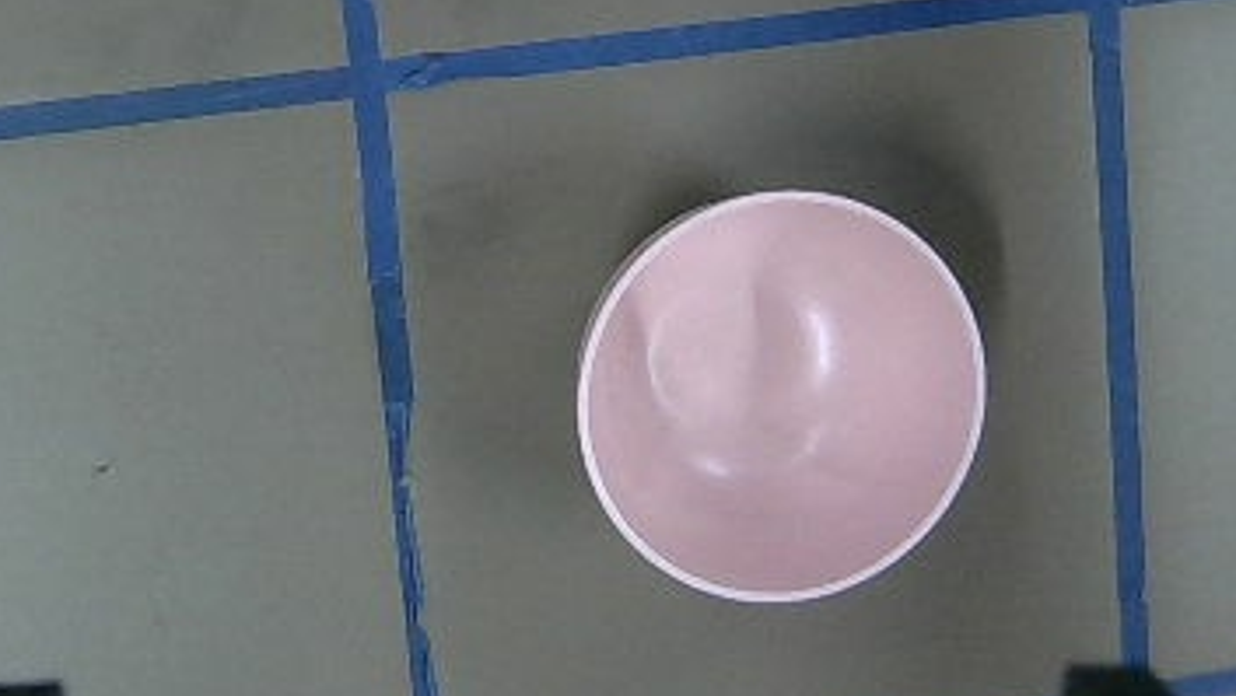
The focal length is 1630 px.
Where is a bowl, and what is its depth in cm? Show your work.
Location: (779, 393)
Edge pixels: (575, 396), (985, 396)
Size in pixels = 985 - 575 = 410 px
Physical size: about 11.8 cm
Distance from the camera = focal length * physical size / size in pixels = 1630 * 11.8 / 410 = 46.9 cm
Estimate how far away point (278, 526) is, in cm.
50.0
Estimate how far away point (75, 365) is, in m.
0.49
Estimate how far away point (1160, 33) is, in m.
0.52
